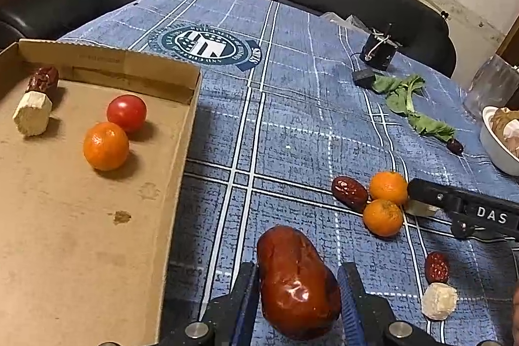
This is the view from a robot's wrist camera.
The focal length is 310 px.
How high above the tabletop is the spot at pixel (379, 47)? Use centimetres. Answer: Its height is 4.0 cm.
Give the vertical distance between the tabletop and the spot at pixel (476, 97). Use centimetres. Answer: Its height is 4.3 cm.
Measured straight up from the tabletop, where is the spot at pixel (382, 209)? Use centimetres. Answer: It's 2.0 cm up.
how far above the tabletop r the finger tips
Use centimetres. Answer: The drop is 5.4 cm.
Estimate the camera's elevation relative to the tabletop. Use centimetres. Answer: It's 16.7 cm up.
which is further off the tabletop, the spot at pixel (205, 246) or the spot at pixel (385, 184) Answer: The spot at pixel (385, 184) is higher.
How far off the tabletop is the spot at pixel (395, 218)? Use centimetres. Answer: Its height is 1.9 cm.
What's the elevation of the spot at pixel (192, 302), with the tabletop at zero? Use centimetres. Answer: It's 0.0 cm up.
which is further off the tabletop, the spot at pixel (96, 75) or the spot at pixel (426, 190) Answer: It's the spot at pixel (426, 190).
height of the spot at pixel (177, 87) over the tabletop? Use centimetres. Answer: Its height is 1.6 cm.
